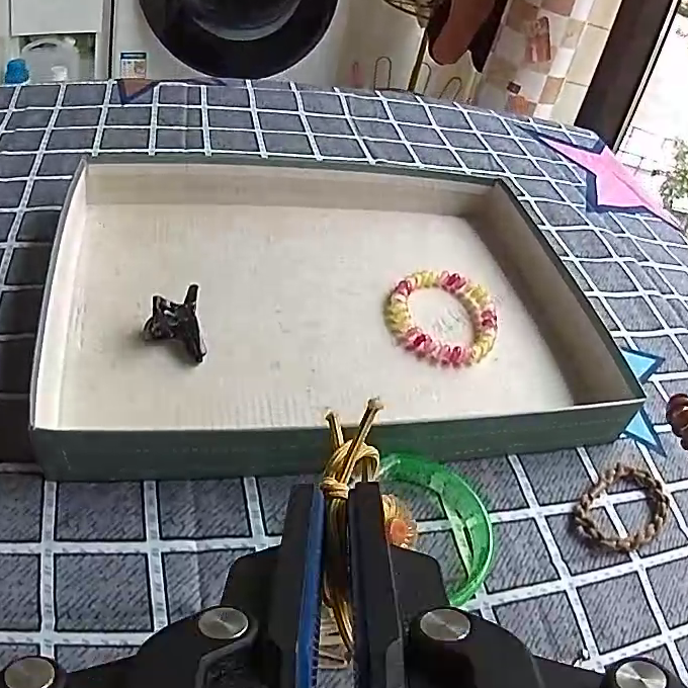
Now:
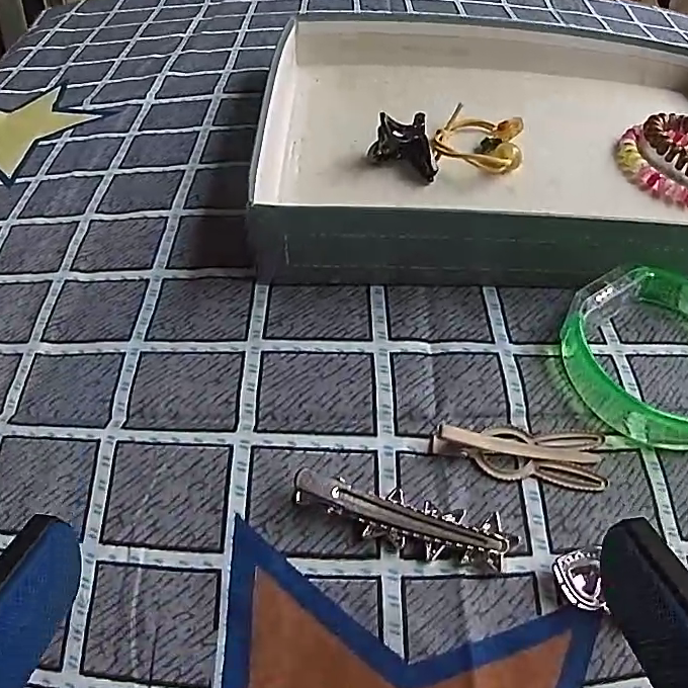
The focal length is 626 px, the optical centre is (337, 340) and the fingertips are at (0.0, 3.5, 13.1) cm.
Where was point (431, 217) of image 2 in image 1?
[190, 433]
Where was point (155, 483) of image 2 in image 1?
out of view
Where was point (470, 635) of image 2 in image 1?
out of view
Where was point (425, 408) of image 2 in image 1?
[192, 603]
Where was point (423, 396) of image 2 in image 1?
[190, 592]
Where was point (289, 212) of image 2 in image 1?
[64, 435]
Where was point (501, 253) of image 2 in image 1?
[256, 456]
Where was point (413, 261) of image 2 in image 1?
[177, 466]
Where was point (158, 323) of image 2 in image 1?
out of view
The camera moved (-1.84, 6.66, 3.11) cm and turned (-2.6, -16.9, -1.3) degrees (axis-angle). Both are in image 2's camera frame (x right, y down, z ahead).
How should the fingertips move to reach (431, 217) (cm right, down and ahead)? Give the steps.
In image 1: (190, 433)
Lens distortion: small
Without the rotation = (190, 433) rotated by (2.6, 16.9, 1.3) degrees = (376, 401)
Disparity in y = 401 - 217 = 184 px
Pixels from centre = 401 - 340 = 61 px
Depth = (focal length * move down - pixels from centre * move ahead) / disparity = (626 * 6.66 - 61 * 3.11) / 184 = (4169.16 - 189.71) / 184 = 3979.45 / 184 = 21.6 cm
Right of the camera: about 3.3 cm
Down from the camera: about -4.4 cm
Offset = (right, down, depth) - fingertips = (3.3, -4.4, 21.6) - (0.0, 3.5, 13.1) = (3.3, -7.9, 8.5) cm
Between the fingers? no
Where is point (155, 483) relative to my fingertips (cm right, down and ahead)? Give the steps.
In image 1: out of view, so can't triangulate
Estimated depth: about 17.6 cm
Right of the camera: about -5.4 cm
Down from the camera: about 4.2 cm
Offset = (right, down, depth) - fingertips = (-5.4, 4.2, 17.6) - (0.0, 3.5, 13.1) = (-5.4, 0.7, 4.5) cm
Between the fingers? no
